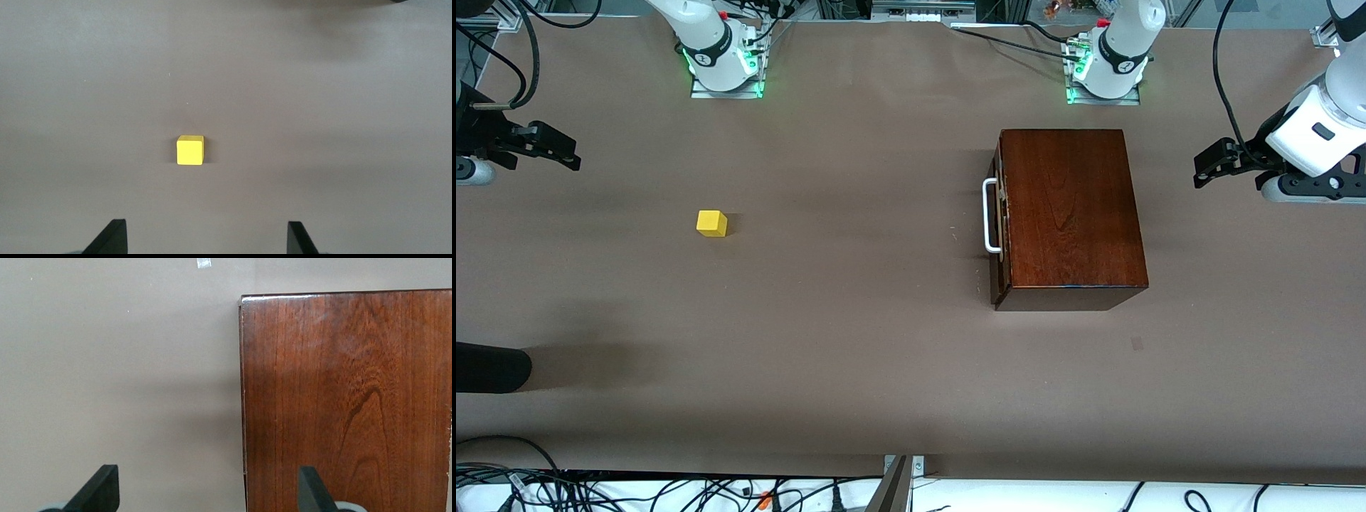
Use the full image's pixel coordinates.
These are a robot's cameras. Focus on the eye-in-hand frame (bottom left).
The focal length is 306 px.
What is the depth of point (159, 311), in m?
0.558
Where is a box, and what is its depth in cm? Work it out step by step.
Position in the image: (348, 410)
Edge pixels: (242, 420), (451, 413)
Size in the image = sqrt((451 - 242)^2 + (420 - 413)^2) = 209 px
Real size: about 25.5 cm
Depth = focal length * real size / size in the image = 306 * 25.5 / 209 = 37.3 cm
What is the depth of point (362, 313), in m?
0.352
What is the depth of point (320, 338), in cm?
35.6
